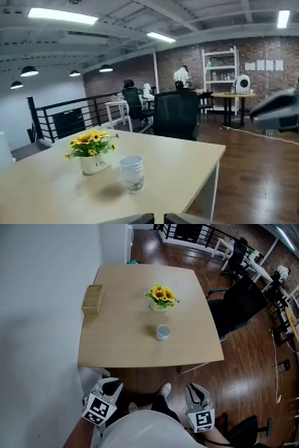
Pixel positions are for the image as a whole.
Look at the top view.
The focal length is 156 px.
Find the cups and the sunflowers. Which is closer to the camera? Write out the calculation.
Cups: pixel (131, 172), depth ≈ 44.8 cm
Sunflowers: pixel (90, 148), depth ≈ 58.2 cm
Compare the depths: 44.8 < 58.2
Answer: cups
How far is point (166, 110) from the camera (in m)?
1.638
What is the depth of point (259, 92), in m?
3.733
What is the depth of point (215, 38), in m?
3.895
